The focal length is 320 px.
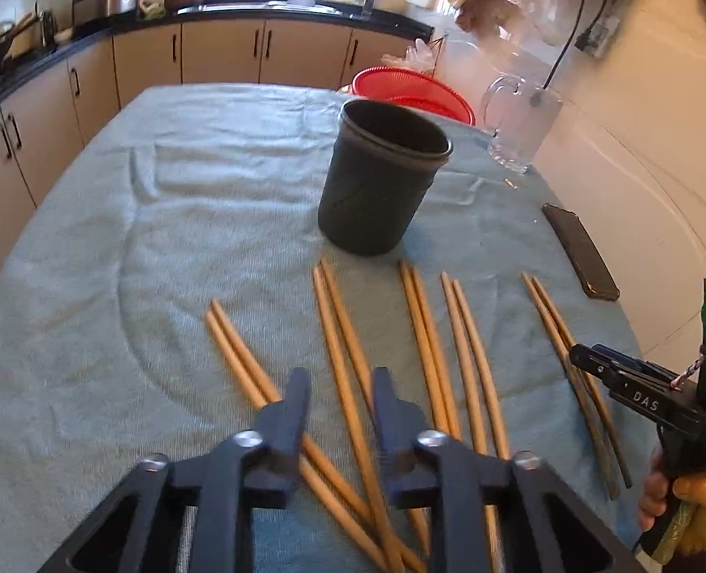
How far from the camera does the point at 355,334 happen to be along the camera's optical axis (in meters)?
0.208

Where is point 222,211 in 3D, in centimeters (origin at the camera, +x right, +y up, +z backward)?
(-10.8, 6.3, -24.6)

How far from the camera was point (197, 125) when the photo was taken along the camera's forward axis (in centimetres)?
32.5

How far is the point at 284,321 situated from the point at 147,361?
9.3cm

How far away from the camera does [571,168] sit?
1.687ft

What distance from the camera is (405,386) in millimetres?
194

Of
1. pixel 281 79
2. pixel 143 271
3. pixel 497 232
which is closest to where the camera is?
pixel 143 271

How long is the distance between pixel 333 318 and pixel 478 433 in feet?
0.402

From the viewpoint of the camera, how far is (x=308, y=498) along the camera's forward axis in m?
0.139

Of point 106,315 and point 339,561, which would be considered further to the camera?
point 106,315

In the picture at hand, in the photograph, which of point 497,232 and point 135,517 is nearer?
point 135,517

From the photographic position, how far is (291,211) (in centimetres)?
26.5

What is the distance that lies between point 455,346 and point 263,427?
17.1 cm

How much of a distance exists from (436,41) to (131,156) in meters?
1.280

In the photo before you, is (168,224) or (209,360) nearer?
(209,360)

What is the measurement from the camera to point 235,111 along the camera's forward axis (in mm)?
362

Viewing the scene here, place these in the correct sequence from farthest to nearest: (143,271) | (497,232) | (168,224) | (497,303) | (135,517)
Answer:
(497,232)
(497,303)
(168,224)
(143,271)
(135,517)

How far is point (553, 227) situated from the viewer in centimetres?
37.4

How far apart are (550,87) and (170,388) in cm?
84.8

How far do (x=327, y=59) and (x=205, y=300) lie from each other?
1.352 m

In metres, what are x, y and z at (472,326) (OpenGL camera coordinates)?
(0.091, -0.030, -0.231)

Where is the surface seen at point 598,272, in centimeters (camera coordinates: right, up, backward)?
(32.7, 2.1, -33.1)

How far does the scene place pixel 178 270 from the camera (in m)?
0.203
